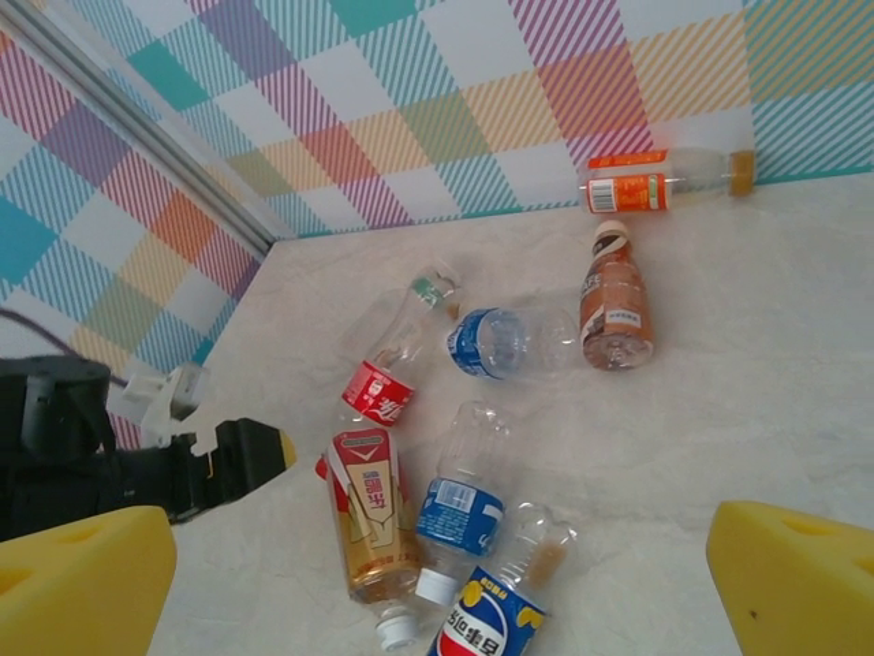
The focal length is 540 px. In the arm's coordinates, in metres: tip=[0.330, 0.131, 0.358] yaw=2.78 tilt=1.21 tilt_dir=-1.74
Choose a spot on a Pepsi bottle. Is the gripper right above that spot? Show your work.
Pepsi bottle: pixel (499, 615)
Where the gripper would land: below the picture
Error right in the picture ≈ -0.102 m
Error up in the picture ≈ 0.053 m
Picture right, in the arm's axes = (cos(yaw), sin(yaw)) = (cos(2.78), sin(2.78)) = (-0.935, 0.354)
Picture up, in the arm's axes = (-sin(yaw), cos(yaw)) = (-0.354, -0.935)
Move = error right × picture right + error up × picture up = -0.102 × (-0.935, 0.354) + 0.053 × (-0.354, -0.935) = (0.077, -0.086) m
New position = tip + move = (0.330, 0.131) + (0.077, -0.086) = (0.407, 0.045) m
Distance to move = √(0.077² + (-0.086)²) = 0.115 m
Lined up (within 0.02 m)? 0.115 ≥ 0.02, so no
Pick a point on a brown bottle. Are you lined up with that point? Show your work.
Brown bottle: pixel (615, 298)
Where the gripper would land: below the picture
Error right in the picture ≈ 0.027 m
Error up in the picture ≈ 0.281 m
Picture right, in the arm's axes = (cos(yaw), sin(yaw)) = (cos(2.78), sin(2.78)) = (-0.935, 0.354)
Picture up, in the arm's axes = (-sin(yaw), cos(yaw)) = (-0.354, -0.935)
Move = error right × picture right + error up × picture up = 0.027 × (-0.935, 0.354) + 0.281 × (-0.354, -0.935) = (-0.125, -0.253) m
New position = tip + move = (0.330, 0.131) + (-0.125, -0.253) = (0.205, -0.122) m
Distance to move = √((-0.125)² + (-0.253)²) = 0.282 m
Lined up (within 0.02 m)? 0.282 ≥ 0.02, so no
